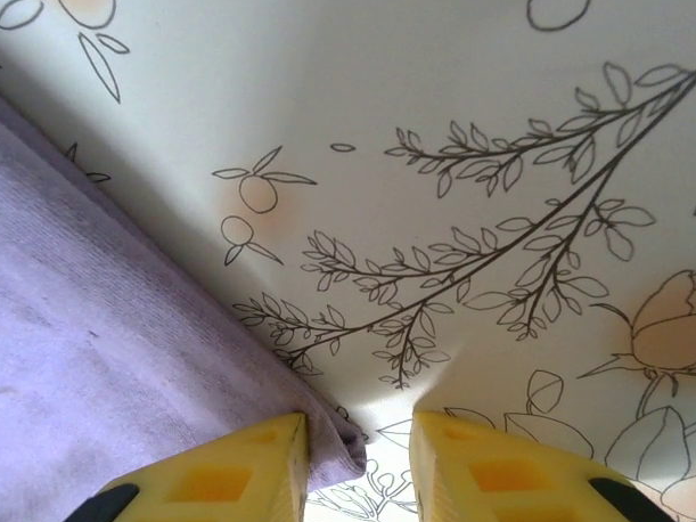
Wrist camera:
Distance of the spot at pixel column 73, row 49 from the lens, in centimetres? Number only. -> 6.8
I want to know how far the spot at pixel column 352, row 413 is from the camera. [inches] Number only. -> 3.7
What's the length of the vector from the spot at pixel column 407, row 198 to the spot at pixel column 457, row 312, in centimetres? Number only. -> 2.1
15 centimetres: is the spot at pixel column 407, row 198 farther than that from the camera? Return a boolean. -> False
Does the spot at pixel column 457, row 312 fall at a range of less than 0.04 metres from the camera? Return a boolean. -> False
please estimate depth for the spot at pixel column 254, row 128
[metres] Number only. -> 0.065
